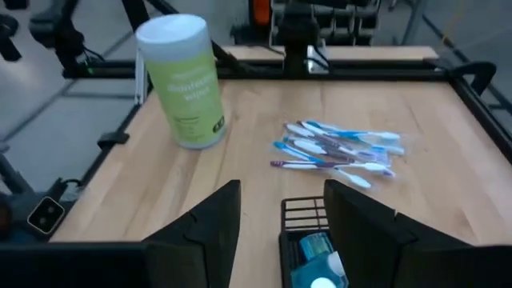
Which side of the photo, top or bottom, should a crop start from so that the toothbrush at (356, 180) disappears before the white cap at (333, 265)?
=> Top
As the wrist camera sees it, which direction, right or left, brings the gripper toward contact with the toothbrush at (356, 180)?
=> Right
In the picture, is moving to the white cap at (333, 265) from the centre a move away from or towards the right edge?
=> Towards
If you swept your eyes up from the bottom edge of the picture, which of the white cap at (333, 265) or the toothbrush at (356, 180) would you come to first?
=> The white cap
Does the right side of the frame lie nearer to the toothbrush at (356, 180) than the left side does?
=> Yes
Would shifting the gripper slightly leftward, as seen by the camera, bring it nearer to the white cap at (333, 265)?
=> No
